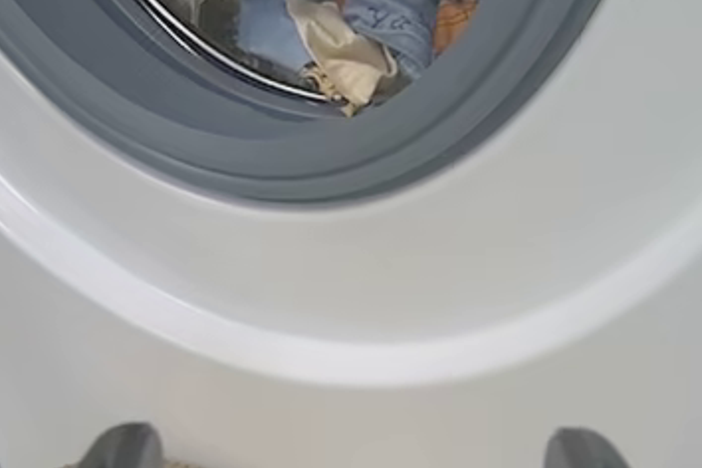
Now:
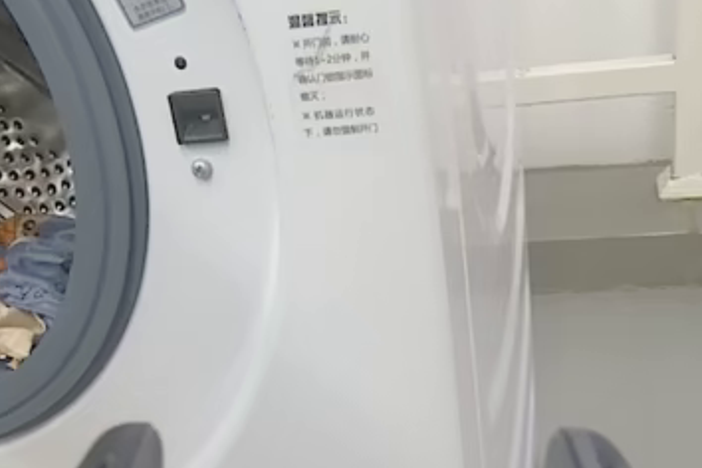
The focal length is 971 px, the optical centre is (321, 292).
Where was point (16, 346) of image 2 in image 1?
[356, 86]
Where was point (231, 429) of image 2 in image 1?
[664, 263]
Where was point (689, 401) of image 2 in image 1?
out of view
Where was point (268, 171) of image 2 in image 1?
out of view
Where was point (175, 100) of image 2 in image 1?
out of view
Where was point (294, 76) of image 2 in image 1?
out of view
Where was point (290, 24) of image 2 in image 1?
out of view
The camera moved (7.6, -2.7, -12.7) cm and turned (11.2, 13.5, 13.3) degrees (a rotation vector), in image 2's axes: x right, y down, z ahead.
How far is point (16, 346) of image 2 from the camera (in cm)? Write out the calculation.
Match in image 1: (356, 86)
Lens distortion: small
With the camera's turn undone = (356, 86) rotated by (-11.2, -13.5, -13.3) degrees = (101, 300)
Parallax in x = 101 - 16 = 85 px
Pixels from centre = 101 - 321 = -220 px
Depth = (focal length * move right - pixels from centre * move ahead) / parallax = (971 * 7.6 - (-220) * (-12.7)) / 85 = (7379.6 - 2794) / 85 = 4585.6 / 85 = 53.9 cm
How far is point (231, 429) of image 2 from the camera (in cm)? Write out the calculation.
Match in image 1: (664, 263)
Lens distortion: small
With the camera's turn undone = (664, 263) rotated by (-11.2, -13.5, -13.3) degrees = (432, 401)
Parallax in x = 432 - 231 = 201 px
Pixels from centre = 432 - 321 = 111 px
Depth = (focal length * move right - pixels from centre * move ahead) / parallax = (971 * 7.6 - 111 * (-12.7)) / 201 = (7379.6 - (-1409.7)) / 201 = 8789.3 / 201 = 43.7 cm
